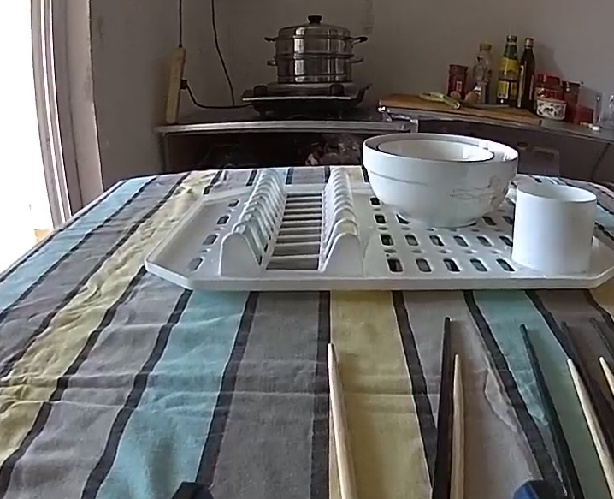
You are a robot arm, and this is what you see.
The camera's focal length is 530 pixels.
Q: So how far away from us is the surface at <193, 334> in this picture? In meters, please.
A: around 0.331 m
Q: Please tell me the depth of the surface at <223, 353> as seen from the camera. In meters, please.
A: around 0.309 m
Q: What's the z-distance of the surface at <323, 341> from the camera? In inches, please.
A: around 12.5 in
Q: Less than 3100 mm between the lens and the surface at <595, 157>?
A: yes
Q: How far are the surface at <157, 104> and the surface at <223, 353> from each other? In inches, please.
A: around 53.1 in
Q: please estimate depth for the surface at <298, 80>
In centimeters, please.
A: around 154.1 cm
